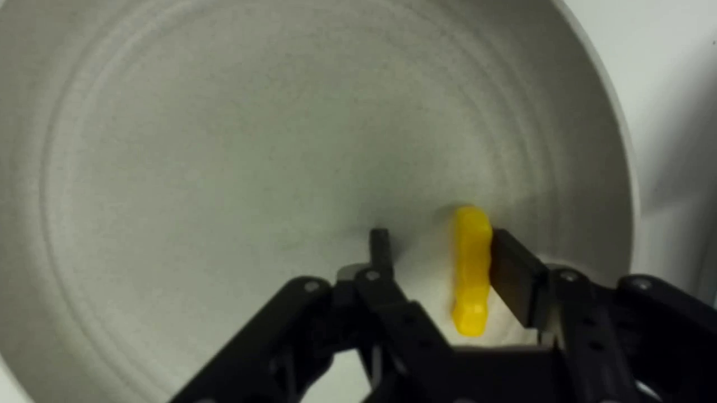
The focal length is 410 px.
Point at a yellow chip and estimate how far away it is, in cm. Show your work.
Position in the image: (471, 270)
Edge pixels: (471, 336), (472, 206)
Size in pixels = √((472 - 471)² + (336 - 206)²) = 130 px
Physical size ≈ 5.5 cm
Distance = focal length · physical size / size in pixels = 410 · 5.5 / 130 = 17.3 cm
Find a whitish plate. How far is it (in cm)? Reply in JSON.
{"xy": [252, 139], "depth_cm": 17.1}
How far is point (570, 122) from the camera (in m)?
0.149
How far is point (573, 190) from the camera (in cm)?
15.5
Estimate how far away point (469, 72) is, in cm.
15.5
